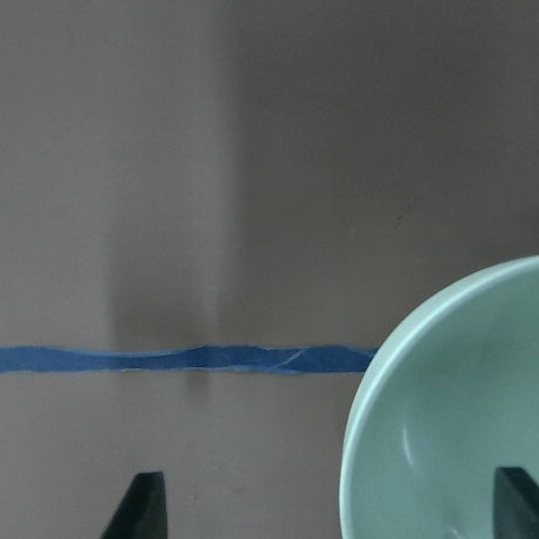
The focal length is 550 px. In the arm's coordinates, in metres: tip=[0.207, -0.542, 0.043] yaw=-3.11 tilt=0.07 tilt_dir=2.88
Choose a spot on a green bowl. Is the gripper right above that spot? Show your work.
Green bowl: pixel (518, 415)
Spot straight below the gripper: (310, 426)
Error right in the image: about 0.076 m
Error up in the image: about 0.003 m
Image right, in the arm's axes = (cos(yaw), sin(yaw)) = (cos(-3.11), sin(-3.11)) = (-1.000, -0.032)
Image up, in the arm's axes = (-sin(yaw), cos(yaw)) = (0.032, -1.000)
Move = error right * image right + error up * image up = 0.076 * (-1.000, -0.032) + 0.003 * (0.032, -1.000) = (-0.076, -0.005) m
Goal = tip + move = (0.207, -0.542) + (-0.076, -0.005) = (0.131, -0.547) m
Distance to move = sqrt((-0.076)^2 + (-0.005)^2) = 0.076 m
Lined up (within 0.02 m)? 0.076 >= 0.02, so no
